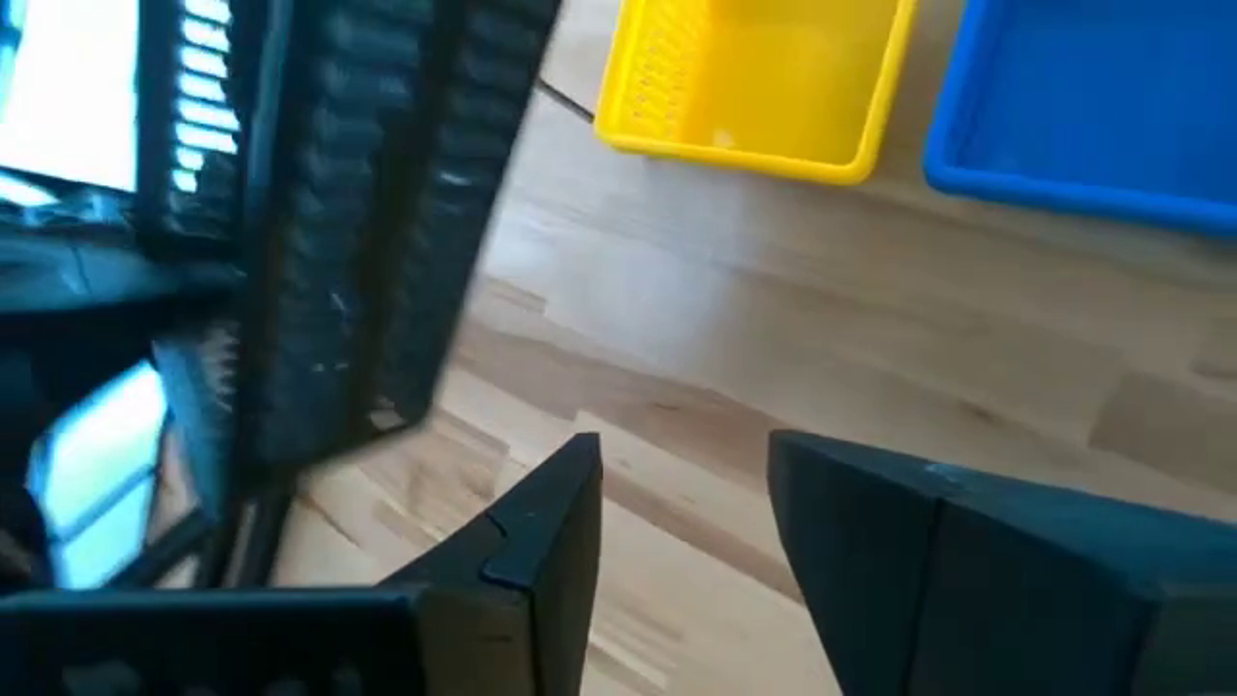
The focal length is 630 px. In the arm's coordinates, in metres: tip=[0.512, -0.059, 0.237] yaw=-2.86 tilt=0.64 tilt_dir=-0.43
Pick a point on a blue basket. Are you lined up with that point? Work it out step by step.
Blue basket: at (1085, 126)
Spot straight below the gripper: (881, 406)
Error right in the image: about 0.087 m
Error up in the image: about 0.123 m
Image right, in the arm's axes = (cos(yaw), sin(yaw)) = (cos(-2.86), sin(-2.86)) = (-0.961, -0.278)
Image up, in the arm's axes = (-sin(yaw), cos(yaw)) = (0.278, -0.961)
Move = error right * image right + error up * image up = 0.087 * (-0.961, -0.278) + 0.123 * (0.278, -0.961) = (-0.049, -0.142) m
New position = tip + move = (0.512, -0.059) + (-0.049, -0.142) = (0.463, -0.201) m
Length of the move = sqrt((-0.049)^2 + (-0.142)^2) = 0.150 m
Lined up (within 0.02 m)? 0.150 >= 0.02, so no
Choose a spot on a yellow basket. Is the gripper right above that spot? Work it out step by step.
Yellow basket: at (748, 86)
Spot straight below the gripper: (881, 406)
Error right in the image: about -0.065 m
Error up in the image: about 0.174 m
Image right, in the arm's axes = (cos(yaw), sin(yaw)) = (cos(-2.86), sin(-2.86)) = (-0.961, -0.278)
Image up, in the arm's axes = (-sin(yaw), cos(yaw)) = (0.278, -0.961)
Move = error right * image right + error up * image up = -0.065 * (-0.961, -0.278) + 0.174 * (0.278, -0.961) = (0.111, -0.149) m
New position = tip + move = (0.512, -0.059) + (0.111, -0.149) = (0.623, -0.208) m
Length of the move = sqrt(0.111^2 + (-0.149)^2) = 0.186 m
Lined up (within 0.02 m)? 0.186 >= 0.02, so no
